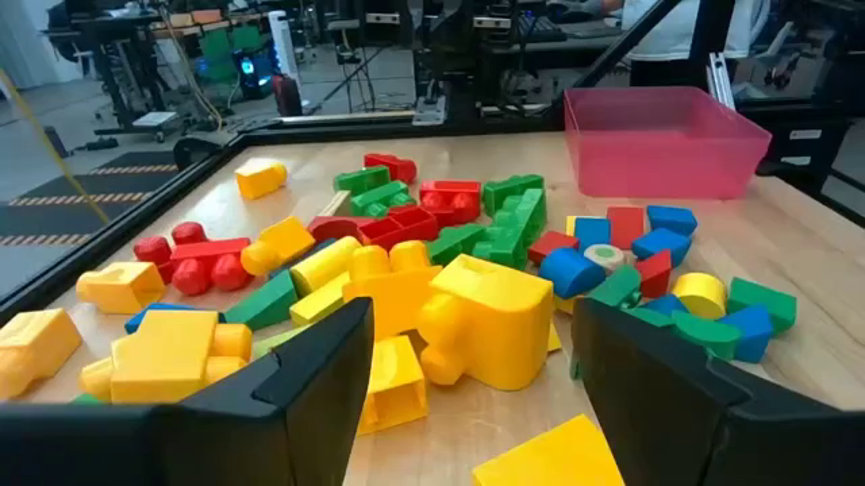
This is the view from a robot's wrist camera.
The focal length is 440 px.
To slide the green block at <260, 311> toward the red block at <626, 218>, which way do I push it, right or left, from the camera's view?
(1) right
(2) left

1

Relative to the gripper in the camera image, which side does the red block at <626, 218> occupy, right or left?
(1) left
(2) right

2

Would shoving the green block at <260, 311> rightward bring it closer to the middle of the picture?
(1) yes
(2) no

1

